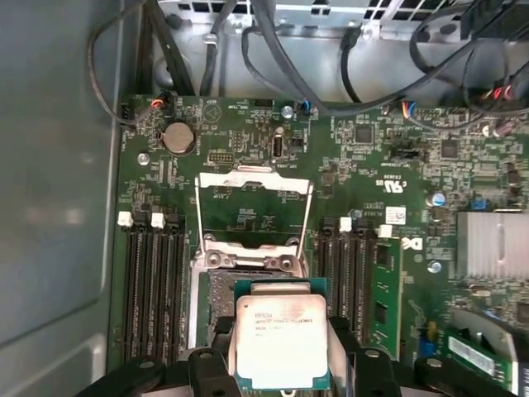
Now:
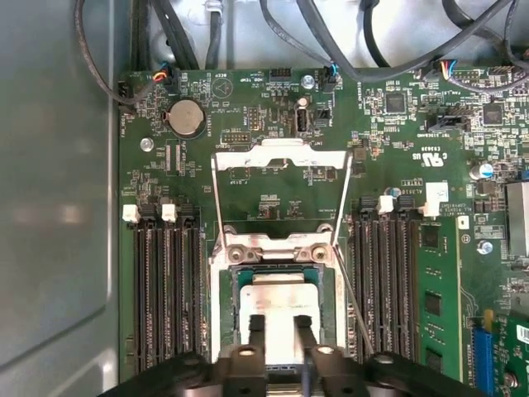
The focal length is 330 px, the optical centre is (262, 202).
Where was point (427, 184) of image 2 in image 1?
[387, 208]
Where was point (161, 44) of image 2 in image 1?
[162, 69]
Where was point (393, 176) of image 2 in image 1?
[357, 199]
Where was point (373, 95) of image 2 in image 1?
[344, 126]
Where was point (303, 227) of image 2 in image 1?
[275, 240]
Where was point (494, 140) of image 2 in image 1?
[449, 172]
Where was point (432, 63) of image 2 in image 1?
[396, 102]
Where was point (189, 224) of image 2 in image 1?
[175, 231]
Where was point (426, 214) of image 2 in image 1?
[379, 235]
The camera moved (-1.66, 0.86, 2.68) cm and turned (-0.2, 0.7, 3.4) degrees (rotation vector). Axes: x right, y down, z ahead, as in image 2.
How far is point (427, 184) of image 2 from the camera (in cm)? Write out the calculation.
Same point in image 1: (387, 208)
Lens distortion: small
With the camera's turn undone = (387, 208) rotated by (0.2, -0.7, -3.4) degrees = (383, 200)
Parallax in x = 383 - 427 = -44 px
Pixels from centre = 383 - 262 = 121 px
Depth = (focal length * move right - pixels from centre * move ahead) / parallax = (330 * (-1.66) - 121 * 2.68) / (-44) = (-547.8 - 324.28) / (-44) = -872.08 / (-44) = 19.8 cm
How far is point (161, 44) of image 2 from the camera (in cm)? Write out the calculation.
Same point in image 1: (162, 69)
Lens distortion: small
With the camera's turn undone = (162, 69) rotated by (0.2, -0.7, -3.4) degrees = (150, 73)
Parallax in y = 73 - 44 = 29 px
Pixels from centre = 73 - 202 = -129 px
Depth = (focal length * move down - pixels from centre * move ahead) / parallax = (330 * 0.86 - (-129) * 2.68) / 29 = (283.8 - (-345.72)) / 29 = 629.52 / 29 = 21.7 cm
